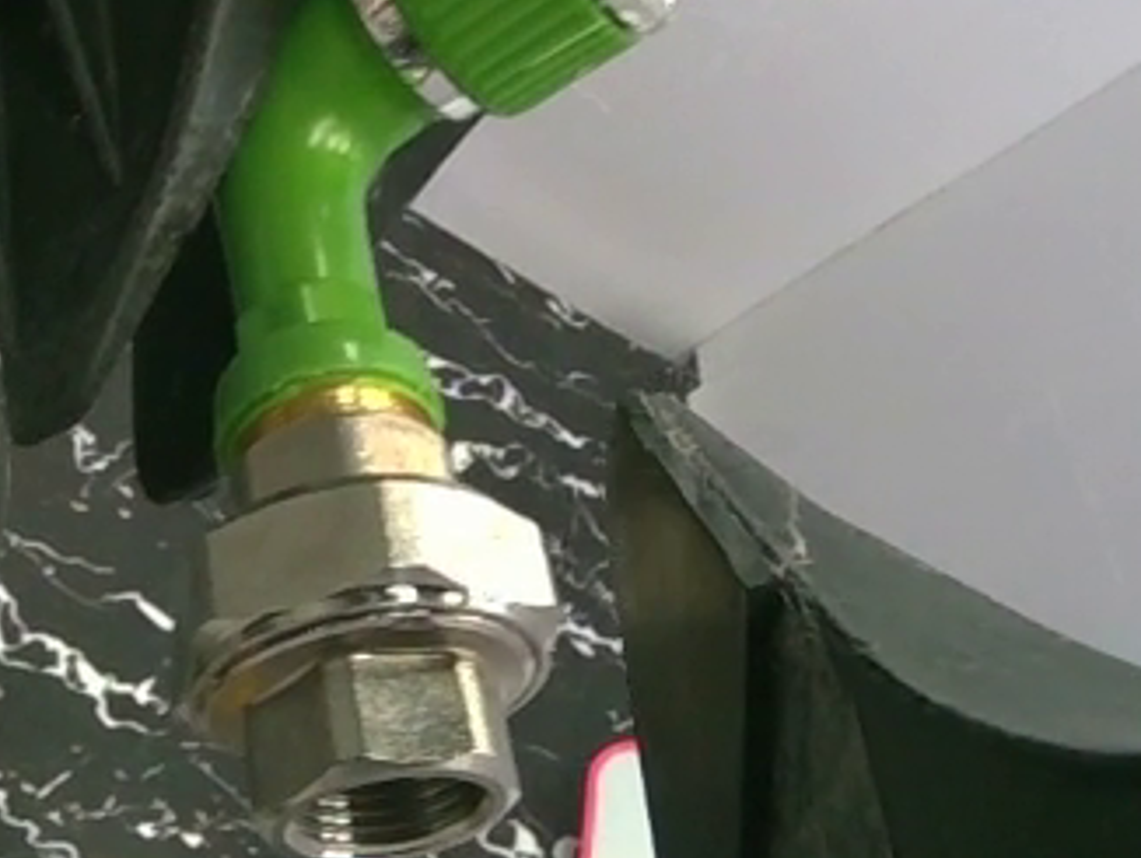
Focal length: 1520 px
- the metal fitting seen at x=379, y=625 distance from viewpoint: 0.15 meters
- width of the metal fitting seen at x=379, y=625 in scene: 0.04 meters
